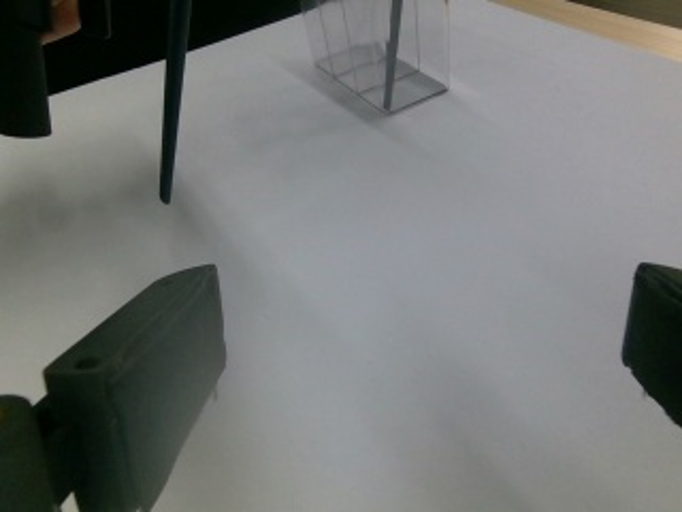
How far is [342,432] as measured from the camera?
17.6cm

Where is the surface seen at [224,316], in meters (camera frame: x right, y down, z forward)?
(-0.055, 0.029, 0.229)

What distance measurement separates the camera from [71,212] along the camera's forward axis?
317mm

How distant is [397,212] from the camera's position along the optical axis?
257 millimetres

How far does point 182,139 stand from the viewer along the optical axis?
359 mm

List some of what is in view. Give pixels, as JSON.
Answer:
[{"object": "clear box", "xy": [386, 52]}]

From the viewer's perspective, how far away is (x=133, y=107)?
41.6 centimetres

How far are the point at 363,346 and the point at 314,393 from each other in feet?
0.09

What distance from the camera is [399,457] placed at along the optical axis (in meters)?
0.17

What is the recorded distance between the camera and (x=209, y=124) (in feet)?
1.21

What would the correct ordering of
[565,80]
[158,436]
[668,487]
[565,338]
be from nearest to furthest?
[158,436], [668,487], [565,338], [565,80]

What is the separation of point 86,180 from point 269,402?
0.24 meters

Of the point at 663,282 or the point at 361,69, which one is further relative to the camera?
the point at 361,69

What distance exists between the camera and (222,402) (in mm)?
196

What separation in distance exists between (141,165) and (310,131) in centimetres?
12.2

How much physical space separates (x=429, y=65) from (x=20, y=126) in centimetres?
24.8

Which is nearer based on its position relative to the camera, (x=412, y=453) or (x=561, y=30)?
(x=412, y=453)

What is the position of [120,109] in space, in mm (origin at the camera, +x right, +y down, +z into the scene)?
(-190, -127, 419)
